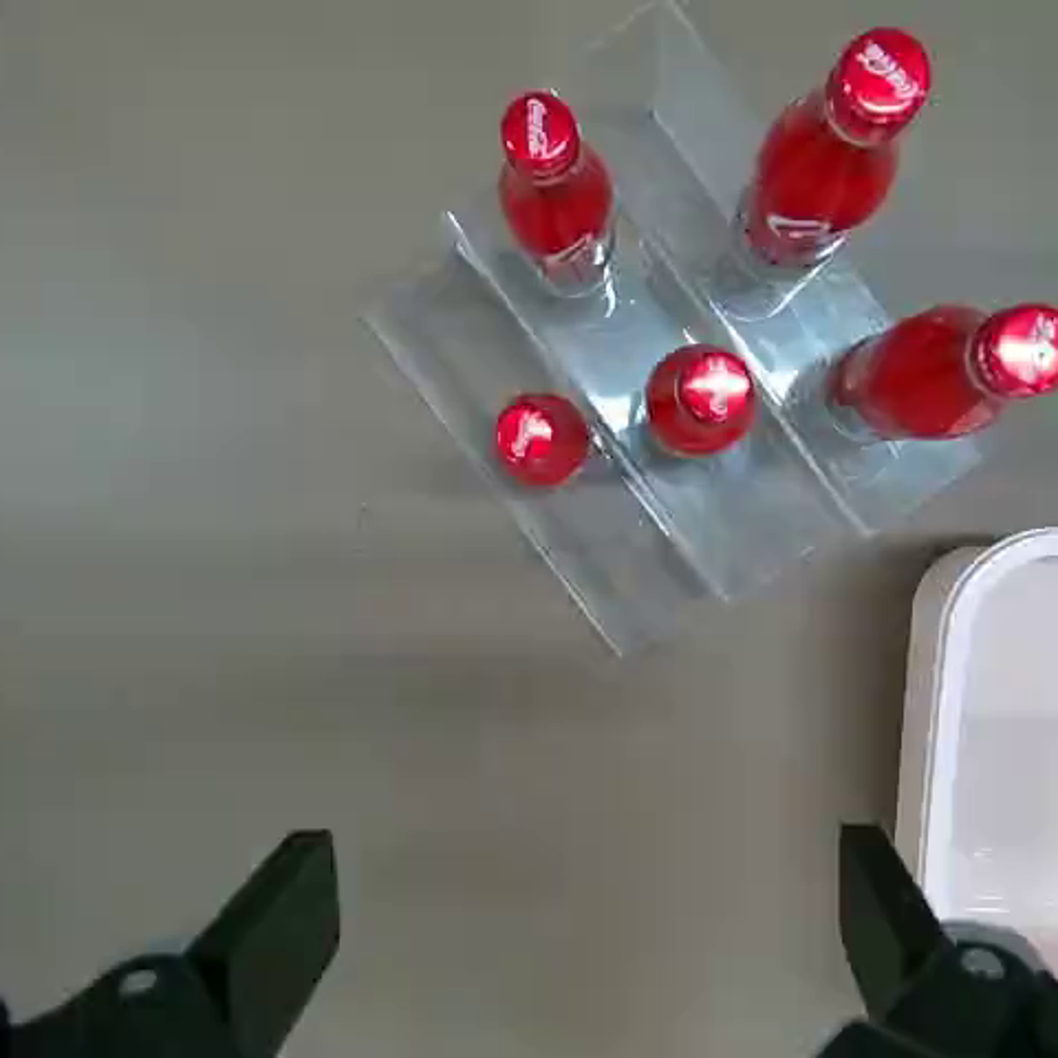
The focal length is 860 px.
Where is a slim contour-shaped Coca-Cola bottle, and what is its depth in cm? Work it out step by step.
Pixel: (827, 159)
Opposite edges: (775, 124), (894, 172)
Span in the image = √((894 − 775)² + (172 − 124)²) = 128 px
True span ≈ 4.7 cm
Depth = focal length × true span / span in the image = 860 × 4.7 / 128 = 31.6 cm
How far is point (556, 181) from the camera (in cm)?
33.4
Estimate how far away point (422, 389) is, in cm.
58.8
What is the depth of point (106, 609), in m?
0.603
